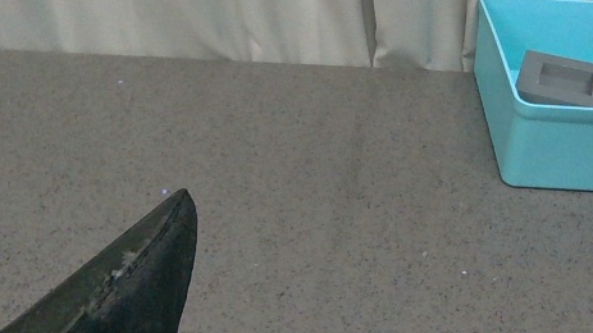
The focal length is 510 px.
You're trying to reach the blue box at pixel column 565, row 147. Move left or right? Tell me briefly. Easy: right.
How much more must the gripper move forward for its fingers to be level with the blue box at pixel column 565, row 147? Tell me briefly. Approx. 11.6 inches.
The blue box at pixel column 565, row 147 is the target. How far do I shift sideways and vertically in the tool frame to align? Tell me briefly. Move 7.0 inches to the right and 7.5 inches down.
